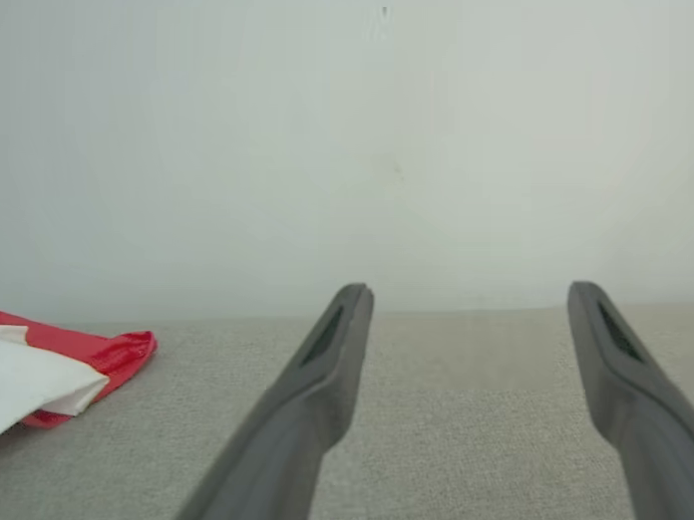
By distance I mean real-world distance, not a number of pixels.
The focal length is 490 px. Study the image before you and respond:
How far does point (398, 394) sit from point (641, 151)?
0.47m

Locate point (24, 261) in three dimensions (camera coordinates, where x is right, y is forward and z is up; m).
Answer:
(-0.321, 0.569, 0.000)

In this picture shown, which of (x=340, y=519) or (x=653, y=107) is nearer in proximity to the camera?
(x=340, y=519)

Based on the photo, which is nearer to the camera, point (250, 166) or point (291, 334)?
point (291, 334)

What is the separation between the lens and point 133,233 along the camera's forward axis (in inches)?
22.10

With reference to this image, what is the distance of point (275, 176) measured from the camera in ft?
1.78

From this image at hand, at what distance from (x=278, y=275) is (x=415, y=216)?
0.553 feet

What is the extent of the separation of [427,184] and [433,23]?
173 mm

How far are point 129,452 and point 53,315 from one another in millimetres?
384

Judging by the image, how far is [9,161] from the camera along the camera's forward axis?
1.717 feet

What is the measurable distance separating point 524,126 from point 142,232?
427 millimetres

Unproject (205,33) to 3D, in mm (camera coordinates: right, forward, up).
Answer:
(-130, 479, 211)

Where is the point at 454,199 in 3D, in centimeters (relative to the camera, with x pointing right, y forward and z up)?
(12.3, 56.7, 7.0)

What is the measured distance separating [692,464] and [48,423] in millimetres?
309

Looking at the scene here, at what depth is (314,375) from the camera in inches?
3.27

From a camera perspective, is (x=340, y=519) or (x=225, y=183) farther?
(x=225, y=183)

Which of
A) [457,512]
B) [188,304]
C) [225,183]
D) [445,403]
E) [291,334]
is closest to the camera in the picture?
[457,512]

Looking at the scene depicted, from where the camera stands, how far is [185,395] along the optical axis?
31.4cm

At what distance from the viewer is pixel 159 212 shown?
1.814 feet

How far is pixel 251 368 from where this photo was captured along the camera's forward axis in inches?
13.40

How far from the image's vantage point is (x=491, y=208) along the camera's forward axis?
57.4cm

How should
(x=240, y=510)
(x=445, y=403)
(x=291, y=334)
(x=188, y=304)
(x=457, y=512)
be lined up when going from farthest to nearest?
(x=188, y=304) > (x=291, y=334) > (x=445, y=403) > (x=457, y=512) > (x=240, y=510)

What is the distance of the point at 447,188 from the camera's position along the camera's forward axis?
1.839 feet
